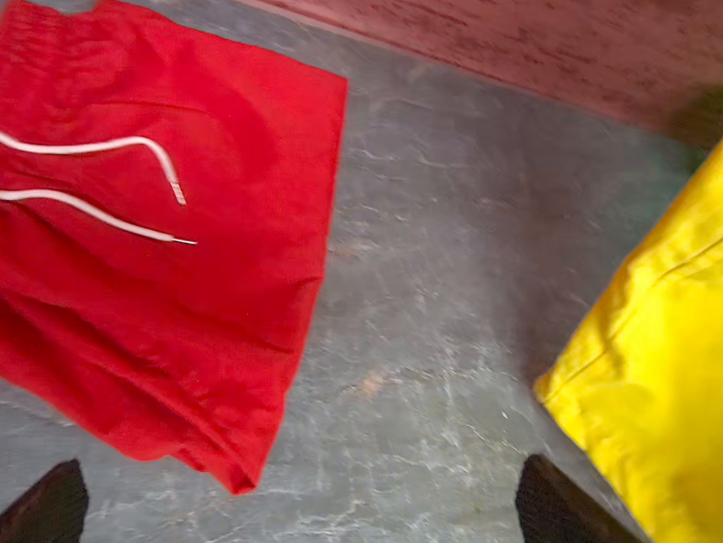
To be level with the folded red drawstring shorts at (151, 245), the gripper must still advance 218 mm.
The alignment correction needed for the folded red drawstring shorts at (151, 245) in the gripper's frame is 102 mm to the left and 65 mm down.
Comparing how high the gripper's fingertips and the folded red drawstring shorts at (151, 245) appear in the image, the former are lower.
